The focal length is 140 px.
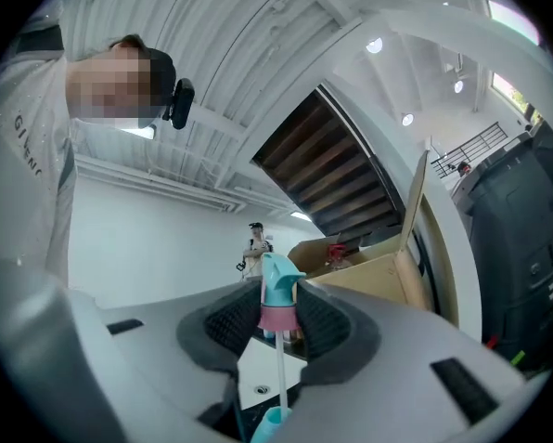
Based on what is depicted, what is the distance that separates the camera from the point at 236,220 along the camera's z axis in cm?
289.7

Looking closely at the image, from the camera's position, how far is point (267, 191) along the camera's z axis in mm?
2729

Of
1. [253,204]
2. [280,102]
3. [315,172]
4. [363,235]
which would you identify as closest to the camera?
[280,102]

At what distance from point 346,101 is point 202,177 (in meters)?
2.437

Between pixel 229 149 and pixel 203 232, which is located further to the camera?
pixel 203 232

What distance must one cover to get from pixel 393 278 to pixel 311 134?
1760 mm

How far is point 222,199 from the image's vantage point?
2.416 m

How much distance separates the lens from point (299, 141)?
5.348 ft

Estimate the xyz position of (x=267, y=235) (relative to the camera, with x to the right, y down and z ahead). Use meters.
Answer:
(-0.207, 0.327, 3.267)

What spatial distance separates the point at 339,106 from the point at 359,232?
6.247 ft

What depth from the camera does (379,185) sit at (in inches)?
60.56

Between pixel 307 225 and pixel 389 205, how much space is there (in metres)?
2.700

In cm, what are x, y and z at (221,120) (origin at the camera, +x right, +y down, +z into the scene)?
(-65.9, -118.6, 136.3)

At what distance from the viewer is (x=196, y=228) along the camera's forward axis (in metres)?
2.322

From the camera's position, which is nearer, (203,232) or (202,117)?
(202,117)

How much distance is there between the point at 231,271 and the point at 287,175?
6.318 ft

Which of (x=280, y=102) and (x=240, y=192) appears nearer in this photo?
(x=280, y=102)

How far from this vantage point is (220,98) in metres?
1.198

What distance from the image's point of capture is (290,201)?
3.052 meters

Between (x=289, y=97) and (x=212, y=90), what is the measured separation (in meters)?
0.857

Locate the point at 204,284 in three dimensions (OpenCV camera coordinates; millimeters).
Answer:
(-1178, 1046, 2073)

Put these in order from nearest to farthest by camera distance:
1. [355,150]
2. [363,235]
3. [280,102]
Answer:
[280,102] → [355,150] → [363,235]

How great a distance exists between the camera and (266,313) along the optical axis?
97 millimetres
